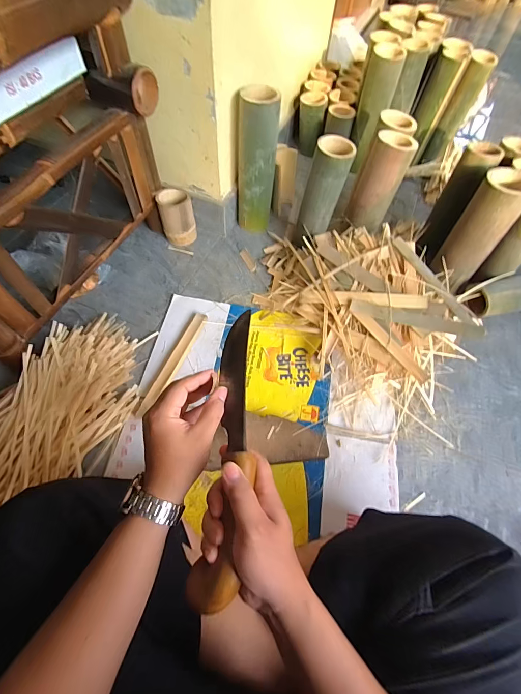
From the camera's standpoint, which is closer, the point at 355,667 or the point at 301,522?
the point at 355,667

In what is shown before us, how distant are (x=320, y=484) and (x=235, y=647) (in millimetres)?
285

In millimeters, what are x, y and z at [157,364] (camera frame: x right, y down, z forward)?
(-228, 39, 735)

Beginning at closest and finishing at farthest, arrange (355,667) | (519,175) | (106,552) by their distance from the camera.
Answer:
(355,667) < (106,552) < (519,175)

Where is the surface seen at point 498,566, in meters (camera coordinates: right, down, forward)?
(0.267, 0.247, 0.375)

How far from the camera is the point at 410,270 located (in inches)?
31.13

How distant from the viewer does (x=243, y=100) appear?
72.6 centimetres

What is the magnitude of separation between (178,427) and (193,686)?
0.306 metres

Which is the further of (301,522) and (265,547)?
(301,522)

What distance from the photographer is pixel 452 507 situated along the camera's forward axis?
2.050ft

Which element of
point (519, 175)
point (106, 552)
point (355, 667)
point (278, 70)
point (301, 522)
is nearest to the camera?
point (355, 667)

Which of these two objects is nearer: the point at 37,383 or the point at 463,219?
the point at 37,383

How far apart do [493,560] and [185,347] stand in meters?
0.618

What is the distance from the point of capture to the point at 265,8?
78.2 centimetres

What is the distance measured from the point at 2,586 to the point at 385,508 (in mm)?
563

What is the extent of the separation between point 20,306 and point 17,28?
40.4 cm

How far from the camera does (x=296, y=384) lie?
2.390 feet

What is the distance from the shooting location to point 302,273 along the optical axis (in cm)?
84.3

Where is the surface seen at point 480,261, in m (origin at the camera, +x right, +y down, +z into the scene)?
(0.530, -0.208, 0.812)

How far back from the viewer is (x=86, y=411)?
629mm

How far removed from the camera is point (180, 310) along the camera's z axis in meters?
0.806

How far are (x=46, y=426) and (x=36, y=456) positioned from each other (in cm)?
5.2

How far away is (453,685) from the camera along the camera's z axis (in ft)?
1.096
